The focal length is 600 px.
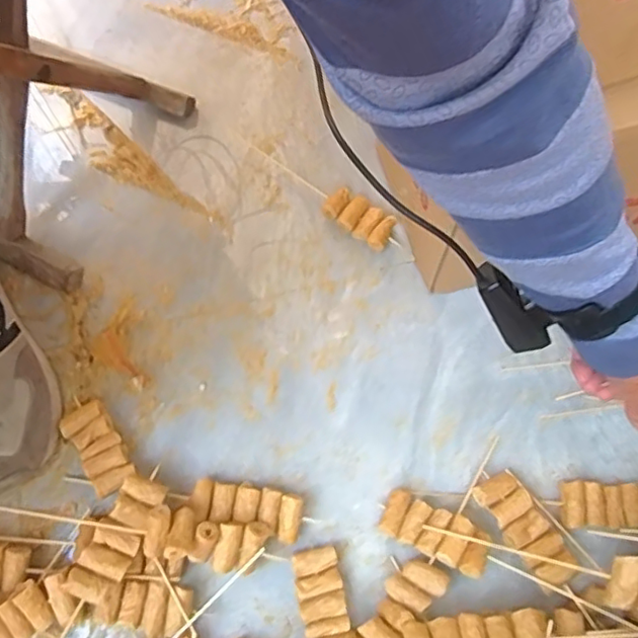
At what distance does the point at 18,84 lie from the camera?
21.20 inches

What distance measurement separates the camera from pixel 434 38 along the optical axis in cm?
20.0

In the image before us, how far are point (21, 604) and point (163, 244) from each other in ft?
1.146

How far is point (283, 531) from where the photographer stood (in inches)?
20.07

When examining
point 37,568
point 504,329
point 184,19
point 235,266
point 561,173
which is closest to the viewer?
point 561,173

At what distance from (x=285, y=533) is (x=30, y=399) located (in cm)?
25.4

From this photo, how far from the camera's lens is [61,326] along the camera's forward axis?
2.023ft

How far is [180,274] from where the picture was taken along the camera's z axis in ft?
2.049

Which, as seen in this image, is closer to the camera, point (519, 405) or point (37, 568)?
point (37, 568)

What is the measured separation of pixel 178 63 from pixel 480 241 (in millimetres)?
538

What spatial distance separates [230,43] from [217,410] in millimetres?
458

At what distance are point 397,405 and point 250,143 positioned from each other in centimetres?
33.7

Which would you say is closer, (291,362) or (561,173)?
(561,173)

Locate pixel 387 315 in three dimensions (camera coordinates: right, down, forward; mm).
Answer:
(69, -4, 606)

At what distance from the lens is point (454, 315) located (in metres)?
0.606

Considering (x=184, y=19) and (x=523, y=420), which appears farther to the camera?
(x=184, y=19)

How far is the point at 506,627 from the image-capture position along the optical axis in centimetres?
45.1

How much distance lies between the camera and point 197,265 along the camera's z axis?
629 mm

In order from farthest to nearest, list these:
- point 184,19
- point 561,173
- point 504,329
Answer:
point 184,19 → point 504,329 → point 561,173

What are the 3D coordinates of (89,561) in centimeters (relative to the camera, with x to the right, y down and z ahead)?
(-18.1, 19.1, 47.9)

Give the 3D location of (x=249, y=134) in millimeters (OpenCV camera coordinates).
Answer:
(-80, -212, 683)

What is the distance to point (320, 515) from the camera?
1.739ft

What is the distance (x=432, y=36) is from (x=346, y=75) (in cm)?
4.6
